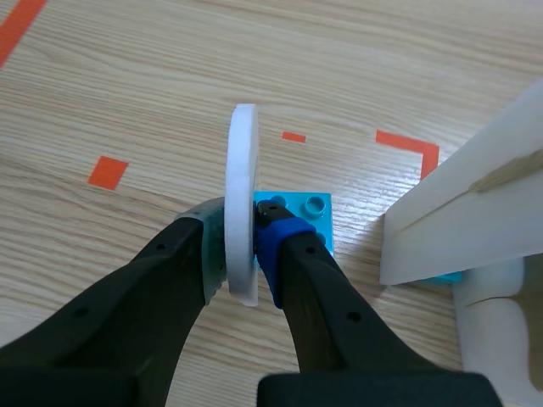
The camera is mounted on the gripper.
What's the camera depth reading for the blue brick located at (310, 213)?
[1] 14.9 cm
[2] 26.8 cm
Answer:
1
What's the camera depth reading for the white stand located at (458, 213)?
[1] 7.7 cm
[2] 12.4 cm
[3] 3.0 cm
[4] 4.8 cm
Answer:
2
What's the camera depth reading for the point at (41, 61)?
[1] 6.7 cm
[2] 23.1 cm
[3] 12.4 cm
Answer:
2
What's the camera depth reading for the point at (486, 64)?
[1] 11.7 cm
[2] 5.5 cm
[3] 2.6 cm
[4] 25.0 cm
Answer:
4
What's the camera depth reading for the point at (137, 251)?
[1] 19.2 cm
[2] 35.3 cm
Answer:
1
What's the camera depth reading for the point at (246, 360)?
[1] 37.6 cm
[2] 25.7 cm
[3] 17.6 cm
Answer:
3
